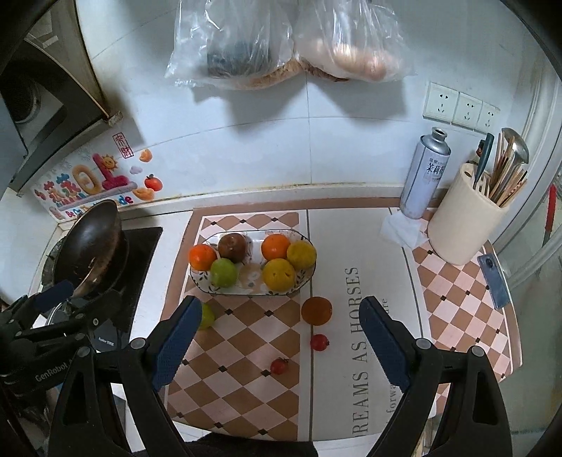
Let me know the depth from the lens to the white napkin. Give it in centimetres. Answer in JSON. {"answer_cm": 47.8}
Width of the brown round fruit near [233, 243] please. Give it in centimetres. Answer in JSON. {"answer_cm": 6.1}
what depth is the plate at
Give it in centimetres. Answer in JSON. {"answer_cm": 44.8}
